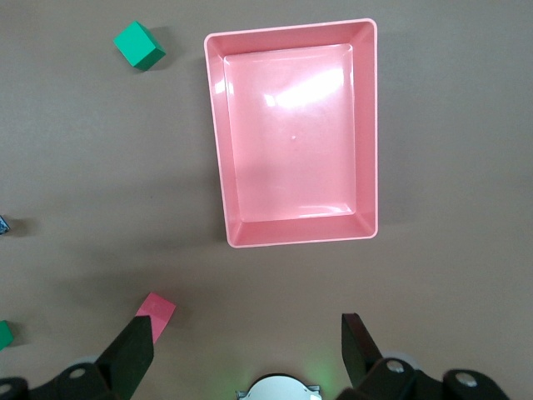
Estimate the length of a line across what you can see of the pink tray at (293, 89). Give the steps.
Real span ≈ 32.4 cm
Edge pixels: (289, 26), (306, 241)
Apparent span = √((306 - 289)² + (241 - 26)²) = 216 px
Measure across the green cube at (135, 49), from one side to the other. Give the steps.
Real span ≈ 5.3 cm
Edge pixels: (126, 57), (152, 36)
Apparent span = √((152 - 126)² + (57 - 36)²) = 33 px
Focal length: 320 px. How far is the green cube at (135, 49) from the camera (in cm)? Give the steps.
Depth = focal length × real span / apparent span = 320 × 5.3 / 33 = 51.4 cm
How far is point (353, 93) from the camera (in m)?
0.548
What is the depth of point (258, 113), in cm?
56.4
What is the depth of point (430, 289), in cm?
64.0
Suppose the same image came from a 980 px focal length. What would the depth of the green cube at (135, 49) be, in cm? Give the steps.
Depth = focal length × real span / apparent span = 980 × 5.3 / 33 = 157.4 cm
